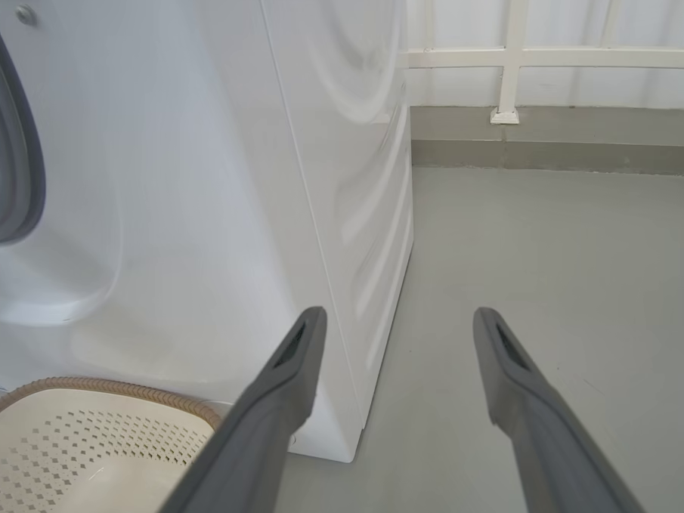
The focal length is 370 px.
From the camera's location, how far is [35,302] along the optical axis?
1.224 feet

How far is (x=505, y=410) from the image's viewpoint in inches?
3.07

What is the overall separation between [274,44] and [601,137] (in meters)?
0.972

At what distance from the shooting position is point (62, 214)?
0.281 meters

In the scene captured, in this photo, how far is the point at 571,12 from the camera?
911 mm

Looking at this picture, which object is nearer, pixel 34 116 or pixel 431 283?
pixel 34 116

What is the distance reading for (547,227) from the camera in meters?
0.741

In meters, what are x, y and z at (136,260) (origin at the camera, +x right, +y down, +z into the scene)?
(-0.133, 0.003, 0.256)

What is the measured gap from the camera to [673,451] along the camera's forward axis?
0.372m

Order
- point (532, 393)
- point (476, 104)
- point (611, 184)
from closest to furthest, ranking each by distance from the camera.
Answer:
point (532, 393)
point (611, 184)
point (476, 104)

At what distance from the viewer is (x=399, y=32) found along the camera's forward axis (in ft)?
1.592

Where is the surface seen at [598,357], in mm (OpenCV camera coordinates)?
(373, 147, 489)

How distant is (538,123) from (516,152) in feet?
0.452

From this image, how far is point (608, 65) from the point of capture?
876mm

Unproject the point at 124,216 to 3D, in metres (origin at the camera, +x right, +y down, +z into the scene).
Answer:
(-0.126, -0.023, 0.232)

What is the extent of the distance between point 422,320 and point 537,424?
21.22 inches

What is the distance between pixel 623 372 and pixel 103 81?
62.1cm

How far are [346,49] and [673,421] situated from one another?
56.2 cm

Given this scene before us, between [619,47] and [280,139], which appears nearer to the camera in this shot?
[280,139]

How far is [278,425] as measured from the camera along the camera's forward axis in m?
0.073

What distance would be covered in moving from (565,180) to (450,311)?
1.790 feet

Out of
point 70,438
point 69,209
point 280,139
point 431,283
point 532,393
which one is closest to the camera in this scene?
point 532,393

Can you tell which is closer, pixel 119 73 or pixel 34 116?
pixel 119 73
